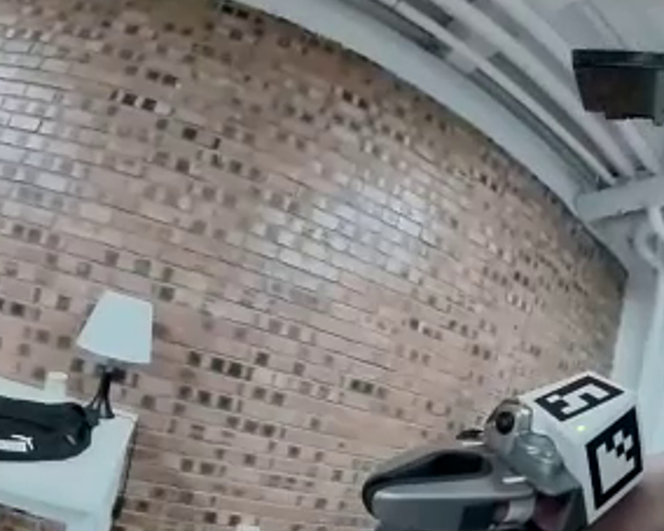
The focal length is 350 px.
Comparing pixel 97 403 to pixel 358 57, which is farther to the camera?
pixel 358 57

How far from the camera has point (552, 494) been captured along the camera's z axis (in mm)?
170

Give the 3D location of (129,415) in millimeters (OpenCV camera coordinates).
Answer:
(-626, 440, 906)

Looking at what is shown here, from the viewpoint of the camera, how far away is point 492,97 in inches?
70.08

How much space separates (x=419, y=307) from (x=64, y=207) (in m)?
1.34

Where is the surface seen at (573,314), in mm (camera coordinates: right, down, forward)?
(1423, 212, 1930)

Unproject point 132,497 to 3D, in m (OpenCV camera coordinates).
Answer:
(-0.655, 0.738, 0.868)

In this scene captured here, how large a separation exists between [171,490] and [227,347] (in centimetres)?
53.6

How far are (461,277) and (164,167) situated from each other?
4.105 ft

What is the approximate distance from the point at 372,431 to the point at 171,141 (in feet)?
4.22

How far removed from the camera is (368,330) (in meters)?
1.33

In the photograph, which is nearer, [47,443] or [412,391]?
[47,443]

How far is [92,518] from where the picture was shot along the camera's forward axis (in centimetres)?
38.5

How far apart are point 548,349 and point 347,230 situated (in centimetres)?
131.7

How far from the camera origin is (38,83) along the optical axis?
3.232 ft

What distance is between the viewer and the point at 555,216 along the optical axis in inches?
76.81

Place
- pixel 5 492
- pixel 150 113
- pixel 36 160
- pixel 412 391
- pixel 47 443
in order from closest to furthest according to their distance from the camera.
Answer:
pixel 5 492, pixel 47 443, pixel 36 160, pixel 150 113, pixel 412 391

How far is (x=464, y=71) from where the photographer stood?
1708mm

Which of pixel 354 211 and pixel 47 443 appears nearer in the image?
pixel 47 443

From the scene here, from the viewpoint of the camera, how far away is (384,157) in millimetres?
1485

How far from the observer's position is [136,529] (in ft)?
2.77

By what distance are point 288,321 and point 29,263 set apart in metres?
0.88

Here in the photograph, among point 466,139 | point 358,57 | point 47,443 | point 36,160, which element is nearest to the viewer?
point 47,443
